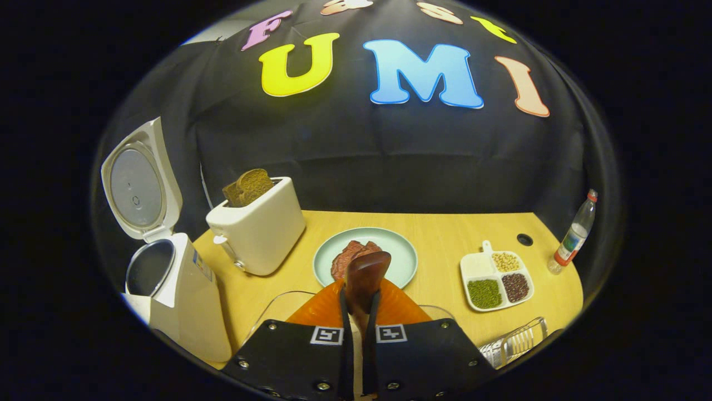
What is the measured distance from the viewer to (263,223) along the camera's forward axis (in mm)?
301

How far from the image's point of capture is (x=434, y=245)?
364 millimetres

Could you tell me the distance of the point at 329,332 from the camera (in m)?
0.062

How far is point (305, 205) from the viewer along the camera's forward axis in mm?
619

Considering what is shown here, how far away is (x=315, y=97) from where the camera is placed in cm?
43.9

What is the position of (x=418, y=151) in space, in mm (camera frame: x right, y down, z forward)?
(174, -169, 466)

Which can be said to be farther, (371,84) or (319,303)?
(371,84)

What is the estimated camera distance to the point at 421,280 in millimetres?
285

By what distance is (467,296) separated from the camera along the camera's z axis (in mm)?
216

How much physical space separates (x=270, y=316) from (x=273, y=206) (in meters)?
0.241

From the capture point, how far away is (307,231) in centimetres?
46.9

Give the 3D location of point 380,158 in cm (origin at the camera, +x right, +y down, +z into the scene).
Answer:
(6.8, -14.9, 49.8)

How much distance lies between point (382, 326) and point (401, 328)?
0.010m

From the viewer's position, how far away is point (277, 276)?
1.048ft

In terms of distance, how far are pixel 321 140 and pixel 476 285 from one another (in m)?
0.570

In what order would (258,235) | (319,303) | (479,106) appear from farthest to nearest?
1. (479,106)
2. (258,235)
3. (319,303)

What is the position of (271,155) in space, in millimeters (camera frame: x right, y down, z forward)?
(-300, -190, 549)

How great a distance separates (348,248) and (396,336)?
312mm

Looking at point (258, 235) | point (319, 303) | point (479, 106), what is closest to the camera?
point (319, 303)

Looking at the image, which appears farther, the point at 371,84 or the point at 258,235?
the point at 371,84

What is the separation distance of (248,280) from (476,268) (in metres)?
0.471

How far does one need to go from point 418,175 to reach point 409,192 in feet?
0.223
